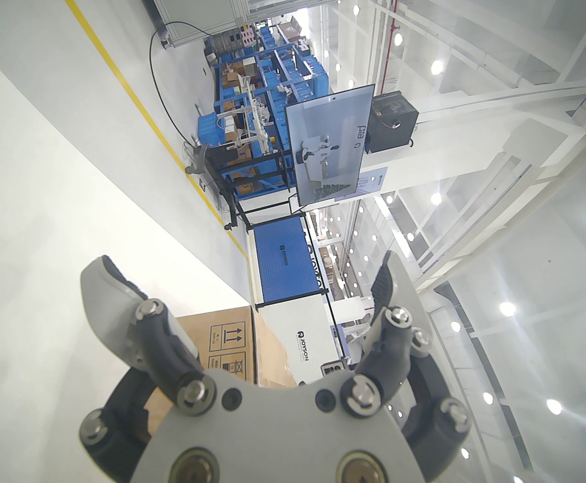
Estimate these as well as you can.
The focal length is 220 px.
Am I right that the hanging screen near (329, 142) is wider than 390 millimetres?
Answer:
yes
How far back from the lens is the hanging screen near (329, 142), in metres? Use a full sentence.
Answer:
Seen from the camera, the hanging screen near (329, 142) lies at a depth of 2.337 metres.
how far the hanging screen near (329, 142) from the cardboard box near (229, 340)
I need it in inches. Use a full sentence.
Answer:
The Euclidean distance from the hanging screen near (329, 142) to the cardboard box near (229, 340) measures 97.5 inches.
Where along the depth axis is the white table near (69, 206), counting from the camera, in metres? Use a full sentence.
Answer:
In camera coordinates, the white table near (69, 206) has a depth of 0.230 metres.
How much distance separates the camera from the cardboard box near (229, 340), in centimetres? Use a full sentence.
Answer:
In camera coordinates, the cardboard box near (229, 340) has a depth of 27.9 centimetres.
